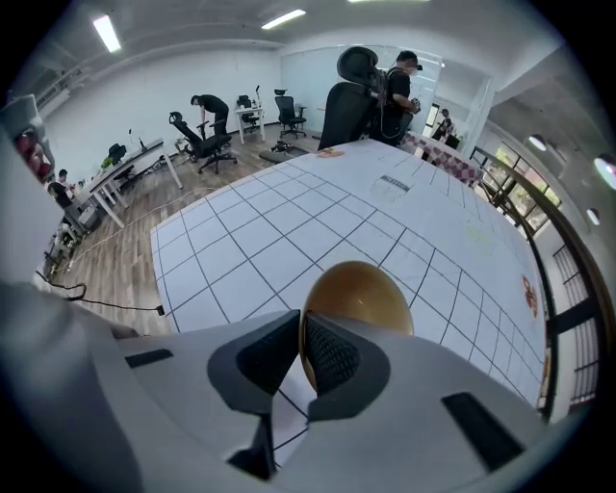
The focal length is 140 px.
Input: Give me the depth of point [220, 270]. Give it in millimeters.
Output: 197
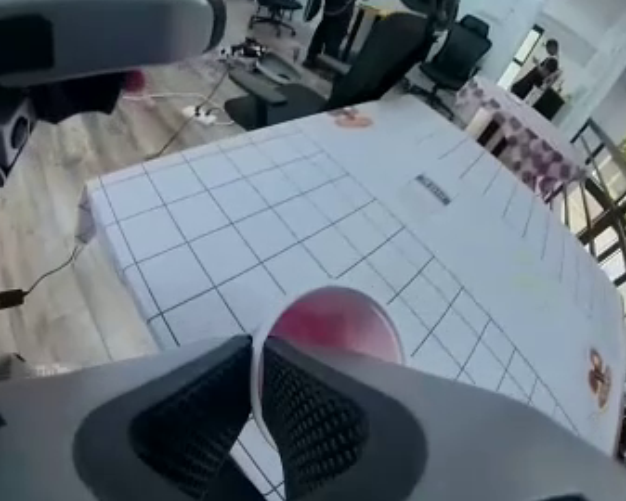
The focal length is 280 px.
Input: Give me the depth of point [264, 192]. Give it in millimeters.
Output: 425
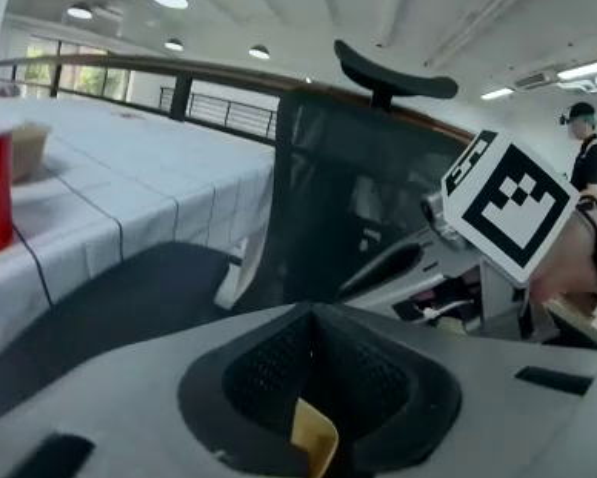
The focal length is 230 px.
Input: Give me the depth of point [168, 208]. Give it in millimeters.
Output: 216
